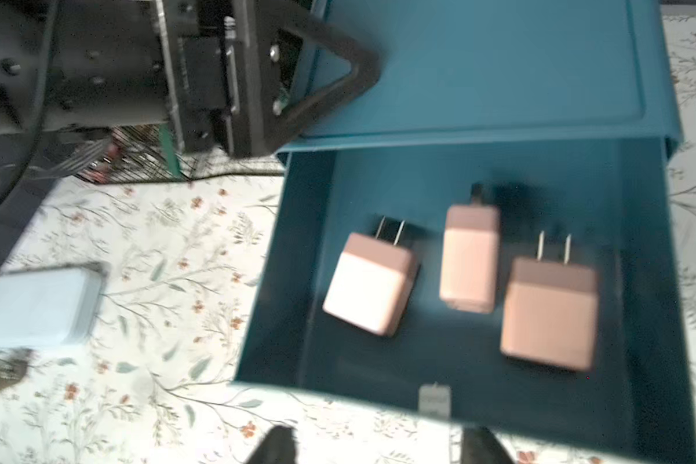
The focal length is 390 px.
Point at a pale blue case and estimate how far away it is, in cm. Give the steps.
Pixel: (30, 307)
Edges: (23, 271), (31, 349)
Size in the image = sqrt((31 - 23)^2 + (349 - 271)^2) = 78 px
True size: about 10.5 cm
Distance from the camera = focal length * true size / size in the image = 390 * 10.5 / 78 = 52.5 cm
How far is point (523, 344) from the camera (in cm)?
19.0
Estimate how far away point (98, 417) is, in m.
0.441
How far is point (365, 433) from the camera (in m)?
0.357
